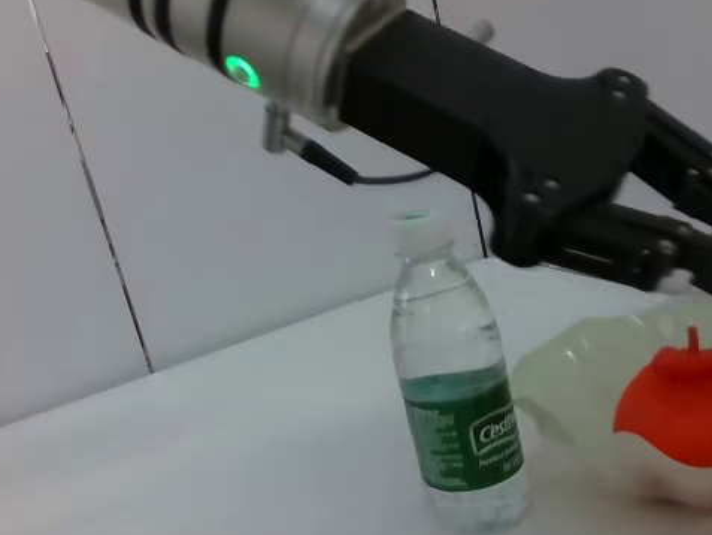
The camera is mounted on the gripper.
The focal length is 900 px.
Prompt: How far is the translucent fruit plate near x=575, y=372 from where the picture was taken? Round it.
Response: I'd say 59 cm.

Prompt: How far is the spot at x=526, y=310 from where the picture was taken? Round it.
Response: I'd say 85 cm.

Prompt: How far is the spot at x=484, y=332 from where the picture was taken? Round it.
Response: I'd say 48 cm.

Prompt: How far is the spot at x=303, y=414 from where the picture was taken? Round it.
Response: I'd say 72 cm.

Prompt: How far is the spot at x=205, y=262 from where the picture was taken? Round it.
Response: I'd say 94 cm.

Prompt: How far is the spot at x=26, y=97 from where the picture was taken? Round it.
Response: I'd say 86 cm.

